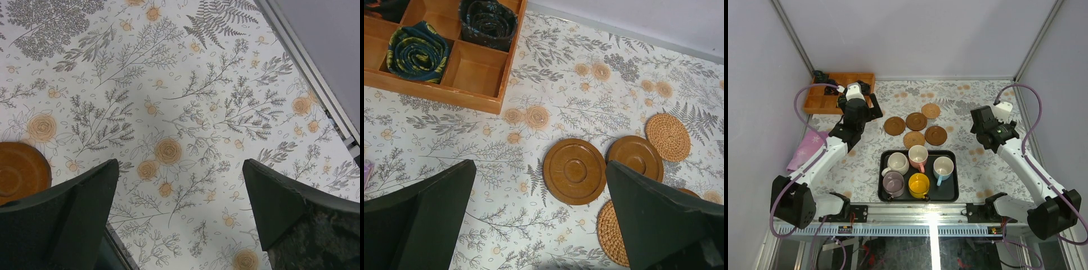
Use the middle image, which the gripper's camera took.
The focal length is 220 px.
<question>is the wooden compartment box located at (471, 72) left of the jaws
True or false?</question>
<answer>true</answer>
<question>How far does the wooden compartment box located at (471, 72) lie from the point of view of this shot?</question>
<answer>about 38 cm</answer>
